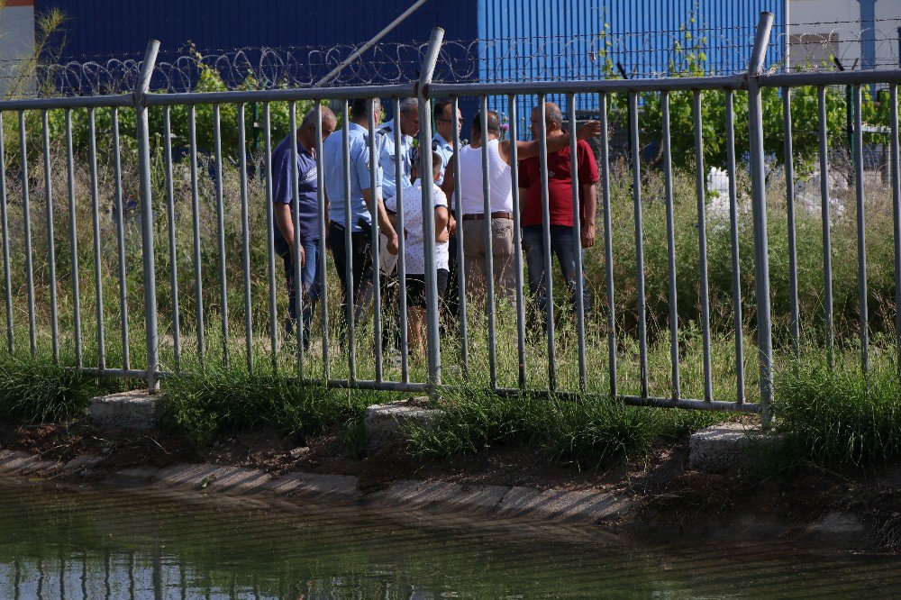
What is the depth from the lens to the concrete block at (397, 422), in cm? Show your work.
Opposite edges: (365, 432), (441, 411)
Real size across the view: about 37.0 cm
Apparent size = sqrt((441 - 365)^2 + (432 - 411)^2) = 79 px
Focal length: about 2470 px
Depth = focal length * real size / apparent size = 2470 * 37.0 / 79 = 1156.8 cm
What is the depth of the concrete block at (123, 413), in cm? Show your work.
Opposite edges: (87, 408), (156, 416)
Real size across the view: about 36.1 cm
Apparent size = sqrt((156 - 87)^2 + (416 - 408)^2) = 69 px
Depth = focal length * real size / apparent size = 2470 * 36.1 / 69 = 1292.3 cm
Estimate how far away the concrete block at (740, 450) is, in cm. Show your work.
Opposite edges: (688, 449), (781, 442)
Real size across the view: about 38.2 cm
Apparent size = sqrt((781 - 688)^2 + (449 - 442)^2) = 93 px
Depth = focal length * real size / apparent size = 2470 * 38.2 / 93 = 1014.6 cm
